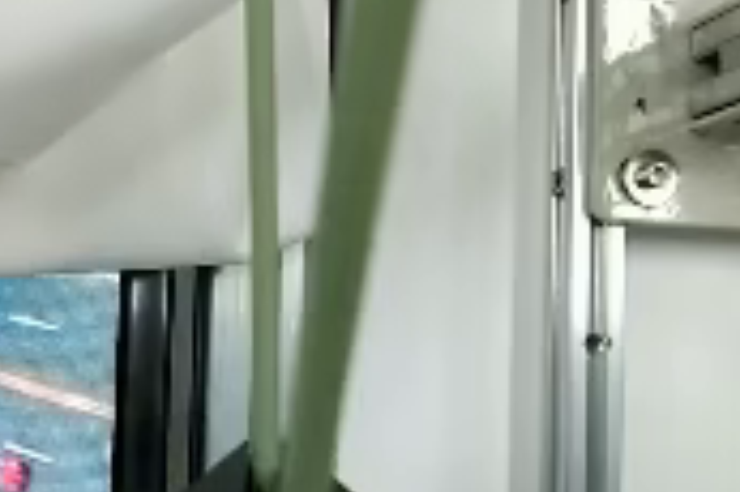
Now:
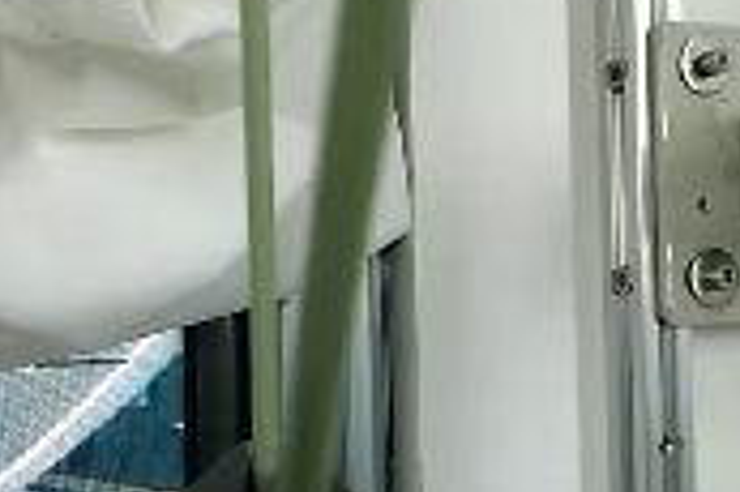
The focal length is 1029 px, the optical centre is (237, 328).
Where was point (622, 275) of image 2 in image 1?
[559, 176]
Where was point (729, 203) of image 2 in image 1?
[670, 104]
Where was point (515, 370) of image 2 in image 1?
[441, 261]
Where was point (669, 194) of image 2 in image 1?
[604, 94]
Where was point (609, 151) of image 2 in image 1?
[552, 55]
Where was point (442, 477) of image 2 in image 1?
[359, 357]
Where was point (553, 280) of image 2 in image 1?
[487, 177]
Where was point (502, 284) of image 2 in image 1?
[431, 177]
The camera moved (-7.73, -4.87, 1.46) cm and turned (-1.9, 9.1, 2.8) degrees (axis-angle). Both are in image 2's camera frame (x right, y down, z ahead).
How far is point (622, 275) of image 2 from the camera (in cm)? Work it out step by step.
Same point in image 1: (559, 176)
Lens distortion: small
Without the rotation = (559, 176) rotated by (1.9, -9.1, -2.8) degrees = (380, 136)
Disparity in x = 380 − 622 = -242 px
Pixels from centre = 380 − 237 = 143 px
Depth = (focal length × move right − pixels from centre × move ahead) / disparity = (1029 × (-7.73) − 143 × 1.46) / (-242) = (-7954.17 − 208.78) / (-242) = -8162.95 / (-242) = 33.7 cm
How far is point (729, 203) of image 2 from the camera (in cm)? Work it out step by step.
Same point in image 1: (670, 104)
Lens distortion: small
Without the rotation = (670, 104) rotated by (1.9, -9.1, -2.8) degrees = (479, 64)
Disparity in x = 479 − 729 = -250 px
Pixels from centre = 479 − 237 = 242 px
Depth = (focal length × move right − pixels from centre × move ahead) / disparity = (1029 × (-7.73) − 242 × 1.46) / (-250) = (-7954.17 − 353.32) / (-250) = -8307.49 / (-250) = 33.2 cm
